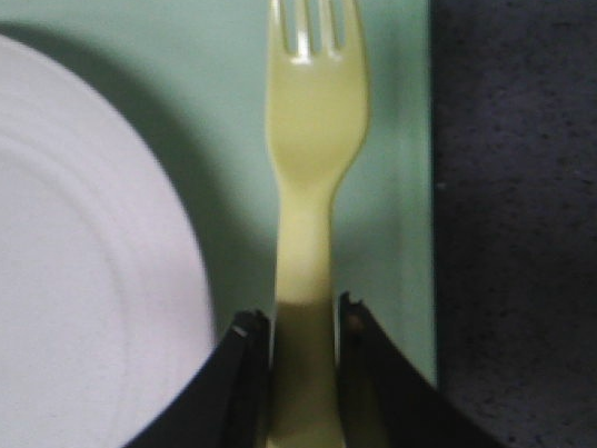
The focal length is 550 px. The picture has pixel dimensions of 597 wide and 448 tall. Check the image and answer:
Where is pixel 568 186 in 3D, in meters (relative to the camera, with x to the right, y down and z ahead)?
(0.092, -0.013, 0.188)

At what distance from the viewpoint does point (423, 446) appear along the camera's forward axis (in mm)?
67

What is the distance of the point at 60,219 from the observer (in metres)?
0.20

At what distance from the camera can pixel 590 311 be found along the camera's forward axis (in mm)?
187

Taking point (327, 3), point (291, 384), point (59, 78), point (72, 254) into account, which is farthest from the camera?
point (72, 254)

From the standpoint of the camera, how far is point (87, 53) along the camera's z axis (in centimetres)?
20.0

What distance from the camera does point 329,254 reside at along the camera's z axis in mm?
119

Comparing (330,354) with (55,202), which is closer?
(330,354)

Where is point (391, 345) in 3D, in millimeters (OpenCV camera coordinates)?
(15, 20, 92)

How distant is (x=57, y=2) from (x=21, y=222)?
82mm

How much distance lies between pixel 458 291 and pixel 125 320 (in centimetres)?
11.7

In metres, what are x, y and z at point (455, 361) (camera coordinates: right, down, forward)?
(0.053, 0.047, 0.190)

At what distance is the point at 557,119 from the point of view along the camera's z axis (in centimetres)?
18.9

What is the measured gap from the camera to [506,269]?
0.19 m

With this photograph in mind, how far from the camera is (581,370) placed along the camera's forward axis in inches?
7.35

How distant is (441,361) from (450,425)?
0.12 m

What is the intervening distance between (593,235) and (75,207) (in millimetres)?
181

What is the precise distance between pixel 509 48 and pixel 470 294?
0.283 feet

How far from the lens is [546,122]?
189 mm

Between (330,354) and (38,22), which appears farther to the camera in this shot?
(38,22)

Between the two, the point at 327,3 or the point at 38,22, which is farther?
the point at 38,22

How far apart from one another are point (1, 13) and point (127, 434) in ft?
0.52

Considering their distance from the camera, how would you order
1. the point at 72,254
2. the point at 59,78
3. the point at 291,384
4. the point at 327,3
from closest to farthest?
the point at 291,384, the point at 327,3, the point at 59,78, the point at 72,254
